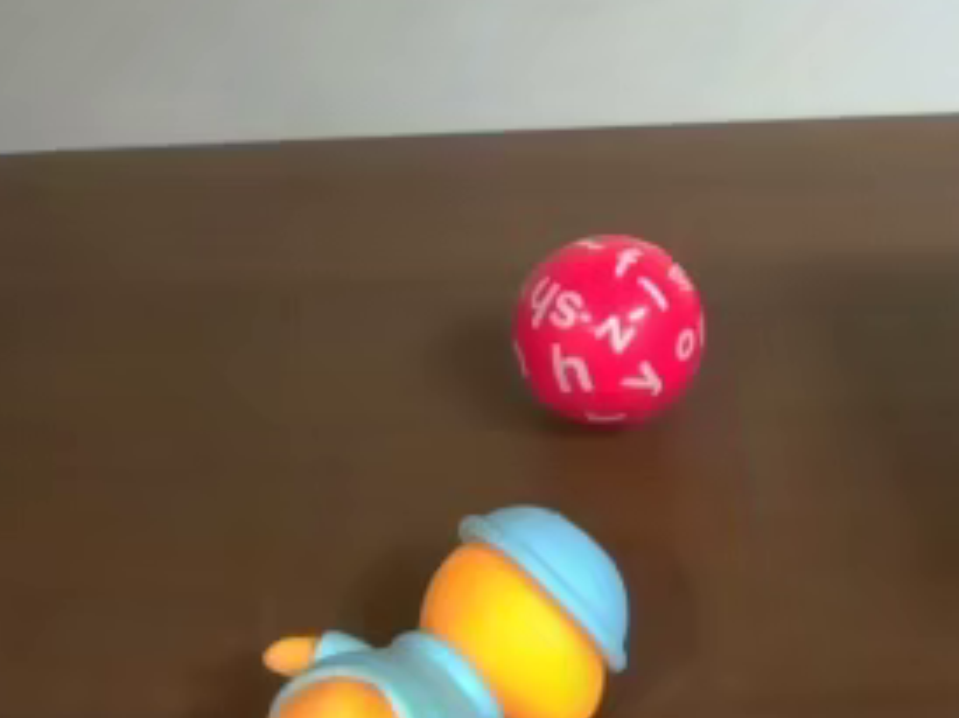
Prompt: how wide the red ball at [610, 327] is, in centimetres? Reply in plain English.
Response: The true width of the red ball at [610, 327] is 6.2 centimetres.

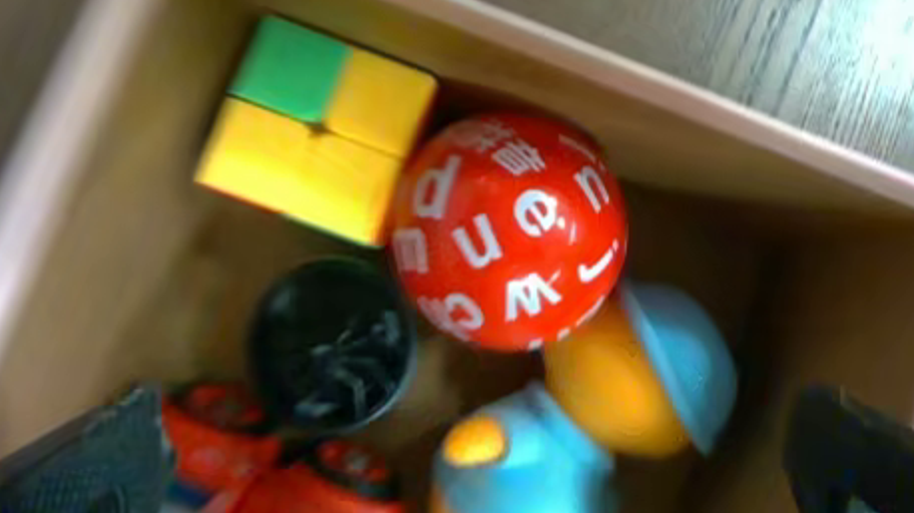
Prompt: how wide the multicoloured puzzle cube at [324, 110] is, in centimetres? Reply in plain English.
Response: The true width of the multicoloured puzzle cube at [324, 110] is 5.1 centimetres.

